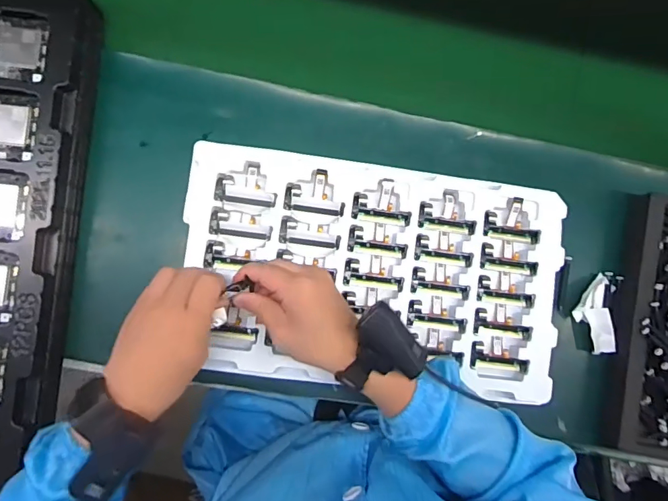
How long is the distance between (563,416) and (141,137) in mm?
586

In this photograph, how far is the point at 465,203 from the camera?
525 millimetres

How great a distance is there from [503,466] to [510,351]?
14.9 cm

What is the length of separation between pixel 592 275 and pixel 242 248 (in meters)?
0.416

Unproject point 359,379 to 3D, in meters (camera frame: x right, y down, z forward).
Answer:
(0.023, 0.119, 0.416)

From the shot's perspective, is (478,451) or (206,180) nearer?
(478,451)

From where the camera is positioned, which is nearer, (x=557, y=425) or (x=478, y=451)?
(x=478, y=451)

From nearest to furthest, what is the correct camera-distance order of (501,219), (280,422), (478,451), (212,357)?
(478,451) → (212,357) → (501,219) → (280,422)

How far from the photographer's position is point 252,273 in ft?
1.433

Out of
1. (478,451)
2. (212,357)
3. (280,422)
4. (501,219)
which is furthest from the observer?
(280,422)

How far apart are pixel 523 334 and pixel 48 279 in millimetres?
518

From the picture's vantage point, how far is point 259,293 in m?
0.447

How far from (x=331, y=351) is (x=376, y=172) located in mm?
213

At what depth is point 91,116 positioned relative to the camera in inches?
19.95

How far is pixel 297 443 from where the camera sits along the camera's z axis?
476 millimetres

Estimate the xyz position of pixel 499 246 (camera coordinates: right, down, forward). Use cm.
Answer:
(19.5, -0.4, 53.3)

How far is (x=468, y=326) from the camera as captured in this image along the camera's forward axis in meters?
0.510

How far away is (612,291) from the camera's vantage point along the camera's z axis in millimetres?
537

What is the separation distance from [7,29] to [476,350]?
0.611 metres

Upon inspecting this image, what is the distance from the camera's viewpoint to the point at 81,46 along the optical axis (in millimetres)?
483

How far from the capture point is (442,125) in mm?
539

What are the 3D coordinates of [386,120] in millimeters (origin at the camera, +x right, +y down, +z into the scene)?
(62, -155, 538)
